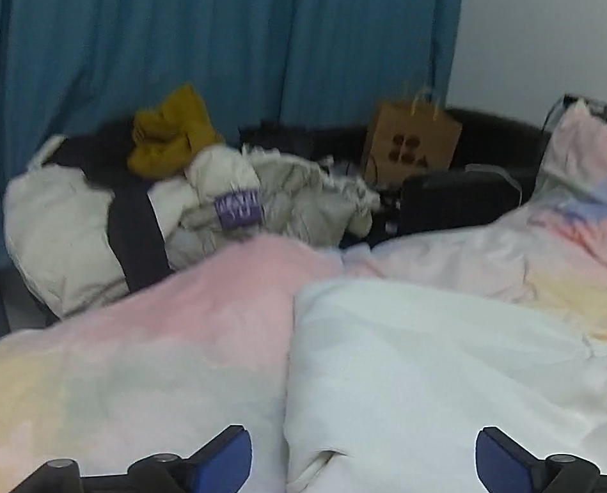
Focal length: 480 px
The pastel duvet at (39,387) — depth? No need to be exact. That's 0.42 m.
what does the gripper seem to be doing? it looks like it's folding a white piece of clothing on a bed.
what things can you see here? bedding, folded white cloth, pile of clothes, curtain, paper bag
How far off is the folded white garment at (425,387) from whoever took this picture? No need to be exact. Looks like 0.37 m.
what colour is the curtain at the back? blue
